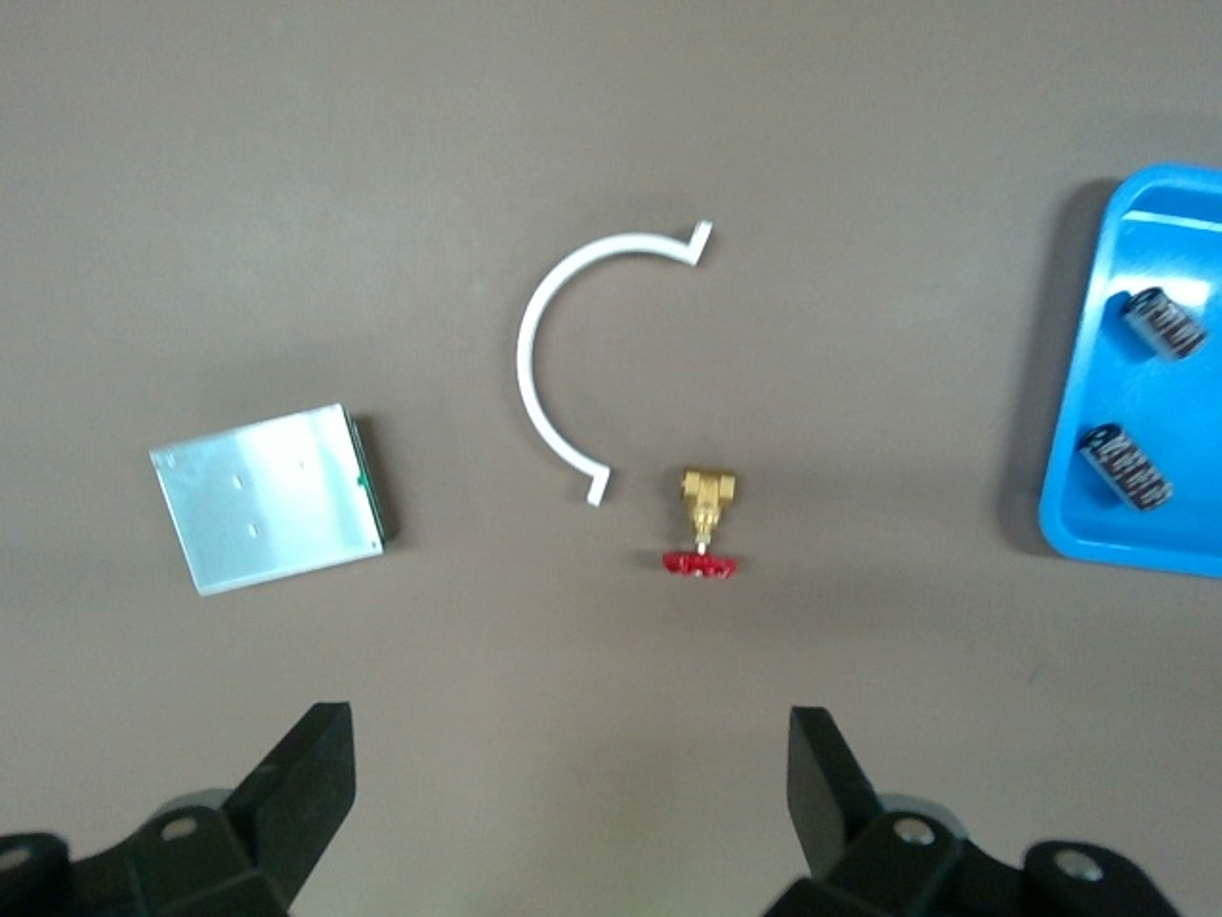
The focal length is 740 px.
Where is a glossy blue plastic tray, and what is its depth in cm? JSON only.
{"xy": [1159, 237], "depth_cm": 50.5}
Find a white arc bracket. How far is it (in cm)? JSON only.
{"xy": [634, 243], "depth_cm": 47.4}
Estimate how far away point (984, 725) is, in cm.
55.8
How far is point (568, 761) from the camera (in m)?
0.554
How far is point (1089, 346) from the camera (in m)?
0.485
